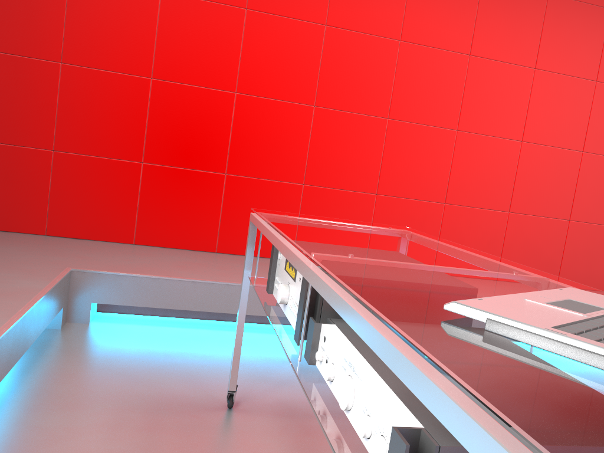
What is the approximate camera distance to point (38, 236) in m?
3.02

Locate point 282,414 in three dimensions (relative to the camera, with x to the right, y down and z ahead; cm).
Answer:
(-7, 64, 180)

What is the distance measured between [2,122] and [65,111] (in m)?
0.34

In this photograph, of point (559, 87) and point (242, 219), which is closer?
point (242, 219)

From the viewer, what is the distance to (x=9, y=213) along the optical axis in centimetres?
302

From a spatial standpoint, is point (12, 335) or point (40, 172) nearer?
point (12, 335)

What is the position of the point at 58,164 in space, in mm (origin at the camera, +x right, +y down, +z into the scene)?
(-1419, -359, 3043)

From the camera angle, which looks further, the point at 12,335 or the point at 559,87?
the point at 559,87

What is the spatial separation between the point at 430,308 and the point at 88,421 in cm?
134

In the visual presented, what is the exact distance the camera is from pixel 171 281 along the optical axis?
2.47 m

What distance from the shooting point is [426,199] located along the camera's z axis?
140 inches

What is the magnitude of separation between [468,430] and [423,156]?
3.27m

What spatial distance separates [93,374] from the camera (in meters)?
1.90

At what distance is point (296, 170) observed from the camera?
3340 millimetres

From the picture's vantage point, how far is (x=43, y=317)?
1956 millimetres

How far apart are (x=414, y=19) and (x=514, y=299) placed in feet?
10.2

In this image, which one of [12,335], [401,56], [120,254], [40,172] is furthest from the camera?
[401,56]

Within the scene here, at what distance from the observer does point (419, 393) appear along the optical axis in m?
0.45

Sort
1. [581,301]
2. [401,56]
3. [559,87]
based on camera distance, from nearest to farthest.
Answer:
[581,301] → [401,56] → [559,87]

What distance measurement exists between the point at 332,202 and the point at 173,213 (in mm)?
1010

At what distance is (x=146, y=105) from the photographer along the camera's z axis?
310cm

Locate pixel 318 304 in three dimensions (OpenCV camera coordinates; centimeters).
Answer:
(3, 15, 102)

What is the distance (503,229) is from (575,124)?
0.91 metres
